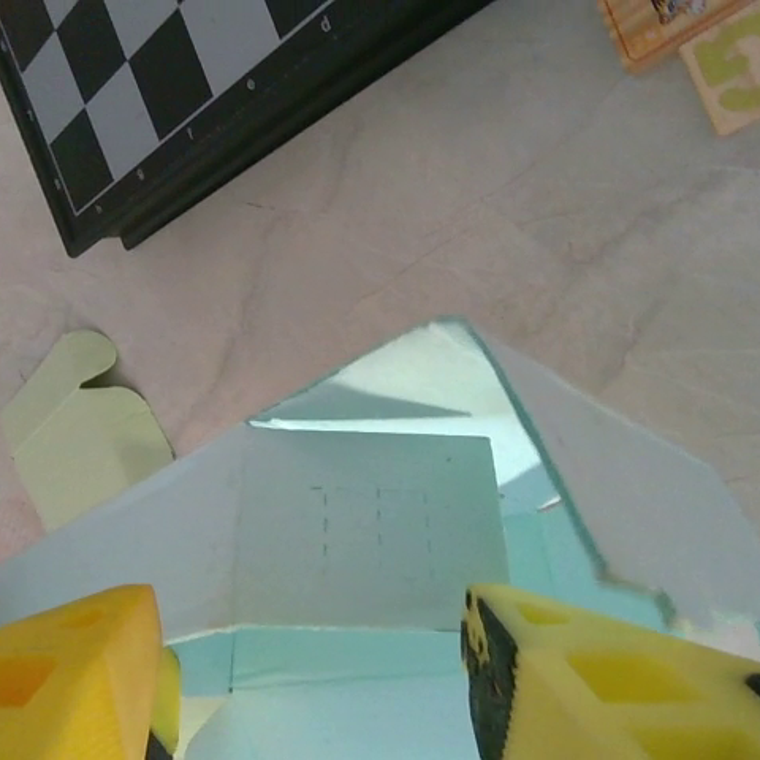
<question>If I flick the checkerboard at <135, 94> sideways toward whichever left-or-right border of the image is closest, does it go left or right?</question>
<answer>left</answer>
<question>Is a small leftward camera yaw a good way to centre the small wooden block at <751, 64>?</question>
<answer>no</answer>
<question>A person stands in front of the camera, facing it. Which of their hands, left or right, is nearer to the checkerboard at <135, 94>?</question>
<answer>right</answer>
